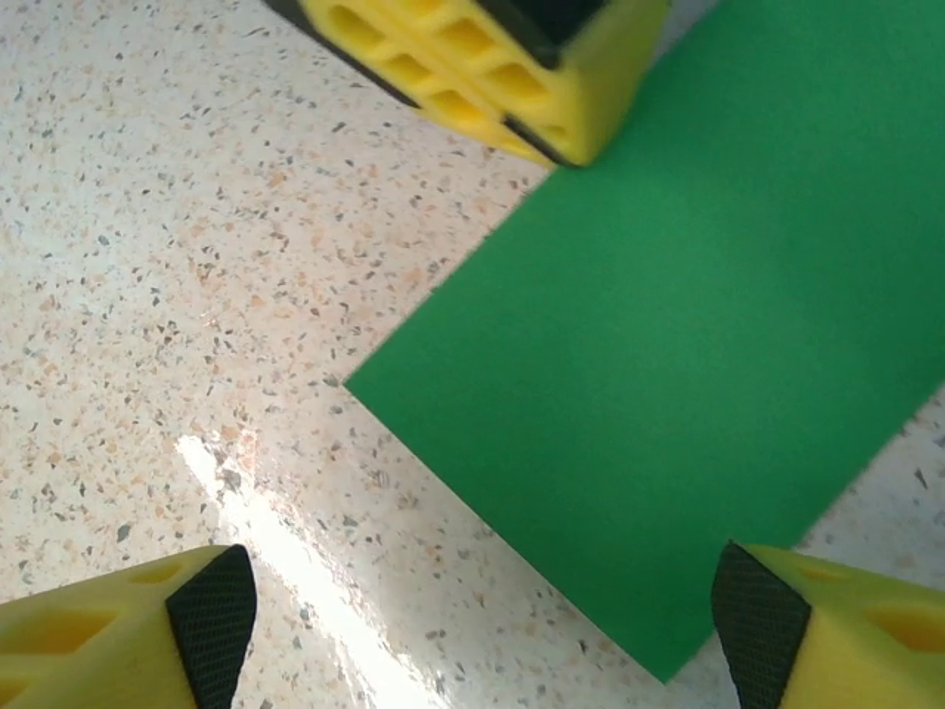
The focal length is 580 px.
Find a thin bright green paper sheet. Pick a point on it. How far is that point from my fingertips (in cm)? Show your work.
Where the fingertips would meet: pixel (483, 575), depth ≈ 9.3 cm
Thin bright green paper sheet: pixel (665, 365), depth ≈ 14.2 cm
Ahead = object depth - fingertip depth = 14.2 - 9.3 = 4.9 cm
Right of the fingertips ≈ 4.5 cm
Down from the fingertips ≈ -3.3 cm
Distance = sqrt(ahead^2 + right^2 + down^2) = sqrt(4.9^2 + 4.5^2 + (-3.3)^2) = 7.4 cm
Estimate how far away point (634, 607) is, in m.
0.135
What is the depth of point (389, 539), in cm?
14.9
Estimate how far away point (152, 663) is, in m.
0.067
